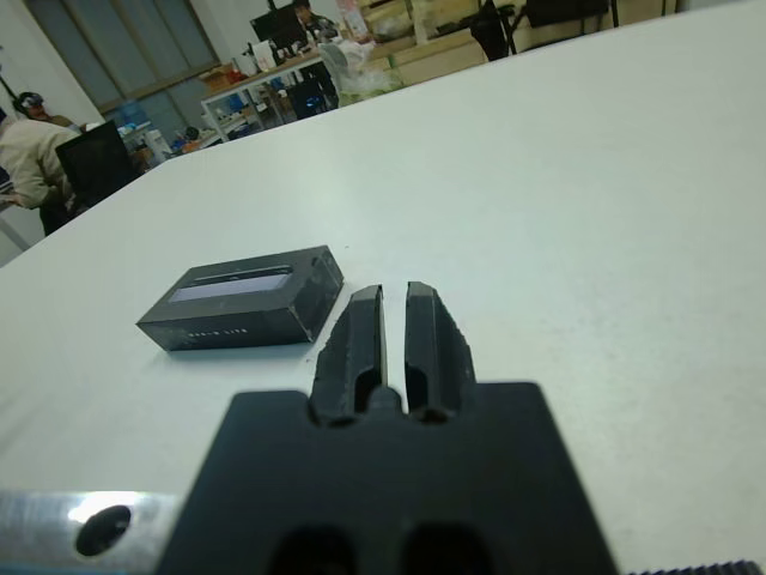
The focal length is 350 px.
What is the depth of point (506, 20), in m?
1.823
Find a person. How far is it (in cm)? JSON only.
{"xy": [30, 144], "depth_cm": 157.0}
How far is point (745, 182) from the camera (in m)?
0.174
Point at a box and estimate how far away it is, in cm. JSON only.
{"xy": [241, 306], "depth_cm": 18.7}
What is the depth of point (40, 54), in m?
2.759
